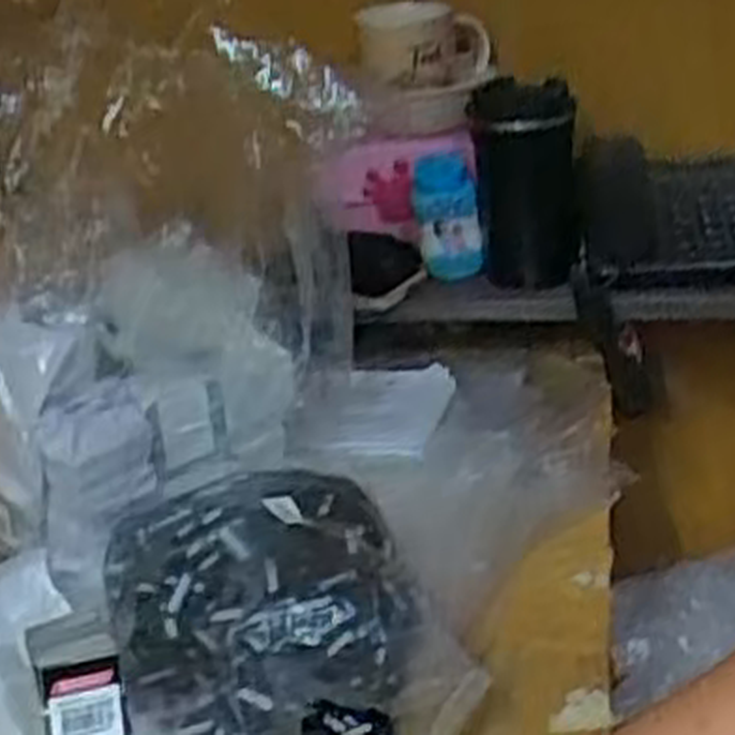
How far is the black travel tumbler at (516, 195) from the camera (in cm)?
98.3
